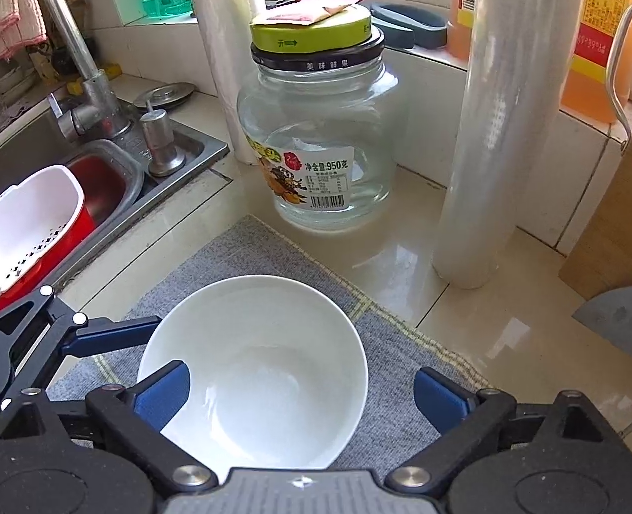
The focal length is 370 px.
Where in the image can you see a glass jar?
(319,139)

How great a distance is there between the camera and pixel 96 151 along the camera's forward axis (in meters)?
0.41

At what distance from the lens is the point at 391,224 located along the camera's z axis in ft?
0.90

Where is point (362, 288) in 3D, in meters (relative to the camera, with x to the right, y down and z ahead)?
(0.030, 0.020, 0.240)

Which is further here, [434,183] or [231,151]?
[231,151]

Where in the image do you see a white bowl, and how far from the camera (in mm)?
[255,369], 208 mm

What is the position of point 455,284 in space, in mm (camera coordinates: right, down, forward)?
(93, 17, 234)

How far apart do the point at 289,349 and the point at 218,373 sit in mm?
44

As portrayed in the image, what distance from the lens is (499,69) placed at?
0.422 ft

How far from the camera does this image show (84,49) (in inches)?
13.23

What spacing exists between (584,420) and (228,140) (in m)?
0.37

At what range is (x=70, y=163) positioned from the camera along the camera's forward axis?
0.42 m

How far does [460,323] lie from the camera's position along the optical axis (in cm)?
21.8

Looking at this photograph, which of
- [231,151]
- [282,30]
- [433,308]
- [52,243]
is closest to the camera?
[282,30]

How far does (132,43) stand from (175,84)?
152 millimetres

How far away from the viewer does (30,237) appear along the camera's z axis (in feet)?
1.25

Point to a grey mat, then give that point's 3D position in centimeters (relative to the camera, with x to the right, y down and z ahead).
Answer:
(394, 404), at (4.3, 8.0, 18.8)

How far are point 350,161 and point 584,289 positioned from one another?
6.00 inches

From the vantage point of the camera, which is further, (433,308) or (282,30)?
(433,308)

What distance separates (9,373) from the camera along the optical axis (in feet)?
0.38
